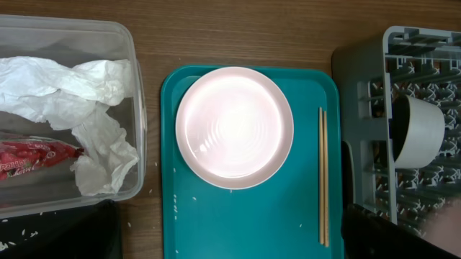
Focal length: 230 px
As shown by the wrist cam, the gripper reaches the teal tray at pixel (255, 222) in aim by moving down.
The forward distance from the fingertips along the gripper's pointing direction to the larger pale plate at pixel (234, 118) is 27.6 cm.
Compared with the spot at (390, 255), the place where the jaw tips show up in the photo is higher.
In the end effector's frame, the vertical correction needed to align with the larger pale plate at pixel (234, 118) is 7.6 cm down.
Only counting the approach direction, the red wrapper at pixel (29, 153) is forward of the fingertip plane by 13.6 cm.
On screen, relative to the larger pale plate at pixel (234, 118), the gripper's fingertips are lower.
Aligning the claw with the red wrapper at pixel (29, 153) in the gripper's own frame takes 21.1 cm left and 5.6 cm down.
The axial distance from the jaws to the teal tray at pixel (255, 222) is 20.7 cm.
